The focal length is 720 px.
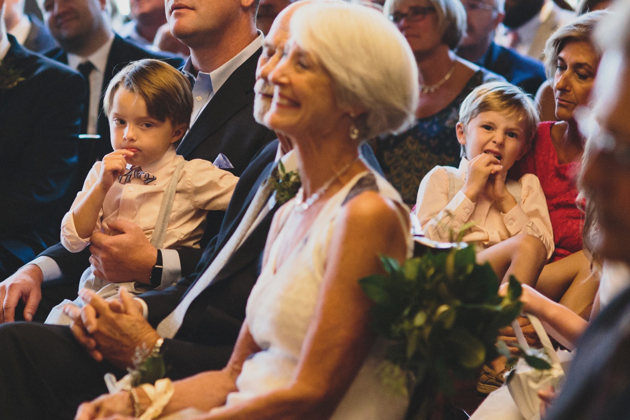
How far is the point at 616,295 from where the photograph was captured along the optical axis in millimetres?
1384

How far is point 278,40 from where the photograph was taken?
2059 millimetres

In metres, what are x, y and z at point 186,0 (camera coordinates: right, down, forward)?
(-0.55, -0.90, 3.08)

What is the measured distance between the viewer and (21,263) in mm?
3535

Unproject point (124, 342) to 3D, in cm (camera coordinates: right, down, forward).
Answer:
(-58, 40, 218)

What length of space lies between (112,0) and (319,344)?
7.48 m

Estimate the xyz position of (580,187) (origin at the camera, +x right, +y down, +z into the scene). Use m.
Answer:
(0.87, -0.07, 2.34)

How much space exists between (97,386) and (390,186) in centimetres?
119

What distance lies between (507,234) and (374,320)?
1.62 metres

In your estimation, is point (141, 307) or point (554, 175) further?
point (554, 175)

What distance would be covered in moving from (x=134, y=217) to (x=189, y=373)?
0.88 metres

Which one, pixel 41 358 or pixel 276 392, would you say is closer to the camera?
pixel 276 392

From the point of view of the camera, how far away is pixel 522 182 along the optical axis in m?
3.12

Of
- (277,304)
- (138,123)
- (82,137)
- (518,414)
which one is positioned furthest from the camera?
(82,137)

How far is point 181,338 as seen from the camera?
7.43 ft

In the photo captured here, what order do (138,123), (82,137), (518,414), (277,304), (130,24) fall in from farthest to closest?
(130,24), (82,137), (138,123), (518,414), (277,304)

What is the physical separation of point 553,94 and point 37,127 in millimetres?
2671

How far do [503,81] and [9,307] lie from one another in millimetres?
2577

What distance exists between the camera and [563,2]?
5203 millimetres

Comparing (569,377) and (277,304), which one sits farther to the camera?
(277,304)

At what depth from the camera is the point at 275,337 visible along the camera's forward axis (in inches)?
70.1

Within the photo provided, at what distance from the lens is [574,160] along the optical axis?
10.1 ft

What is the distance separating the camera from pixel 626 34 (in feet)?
4.18
